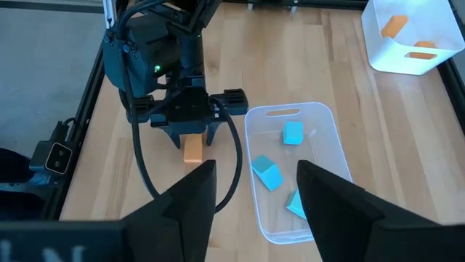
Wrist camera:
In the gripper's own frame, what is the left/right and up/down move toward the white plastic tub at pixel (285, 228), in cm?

Go 7.5 centimetres to the right and 22.5 centimetres down.

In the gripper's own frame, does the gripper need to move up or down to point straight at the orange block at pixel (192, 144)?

To aim directly at the orange block at pixel (192, 144), the end effector must shift, in its own frame, down.

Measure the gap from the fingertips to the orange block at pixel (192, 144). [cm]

It's 31.6 centimetres.

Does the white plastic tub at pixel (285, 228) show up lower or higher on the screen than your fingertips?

The white plastic tub at pixel (285, 228) is lower in the shot.

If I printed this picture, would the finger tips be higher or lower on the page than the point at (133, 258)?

In the picture, the finger tips appear higher than the point at (133, 258).

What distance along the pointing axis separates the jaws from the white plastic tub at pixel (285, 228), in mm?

That'd be 198 millimetres.

